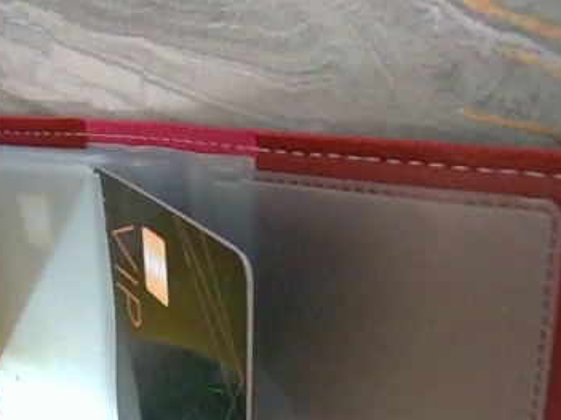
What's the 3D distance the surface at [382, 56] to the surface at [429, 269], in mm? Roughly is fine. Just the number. 32
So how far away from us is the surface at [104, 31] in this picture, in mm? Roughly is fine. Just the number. 117
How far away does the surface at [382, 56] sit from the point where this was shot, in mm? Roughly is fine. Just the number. 93
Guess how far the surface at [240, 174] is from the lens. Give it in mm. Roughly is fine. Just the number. 108
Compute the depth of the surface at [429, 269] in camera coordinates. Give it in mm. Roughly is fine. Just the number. 97
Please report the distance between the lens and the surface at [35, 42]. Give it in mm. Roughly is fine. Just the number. 127
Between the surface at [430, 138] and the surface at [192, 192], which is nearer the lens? surface at [430, 138]
